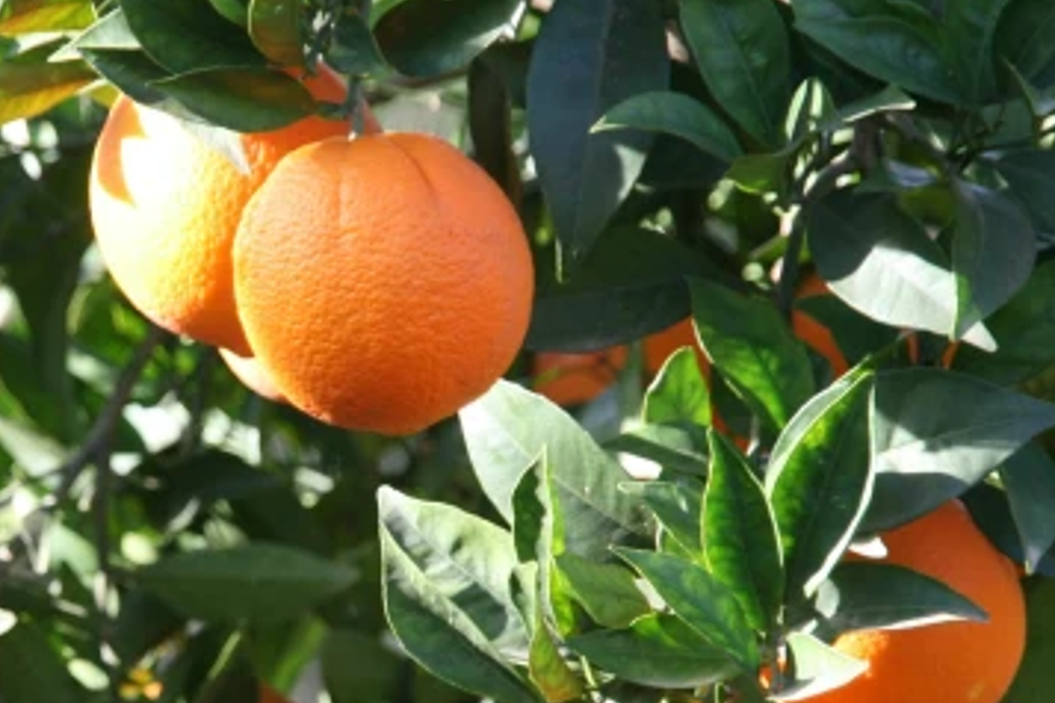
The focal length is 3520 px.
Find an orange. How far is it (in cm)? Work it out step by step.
Location: (382, 282)
Opposite edges: (282, 163), (480, 394)
Apparent size = √((480 - 282)² + (394 - 163)²) = 304 px
Physical size ≈ 7.2 cm
Depth = focal length · physical size / apparent size = 3520 · 7.2 / 304 = 83.4 cm
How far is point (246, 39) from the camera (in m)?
0.84
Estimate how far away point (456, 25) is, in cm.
85.6
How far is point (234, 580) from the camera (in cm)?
100.1
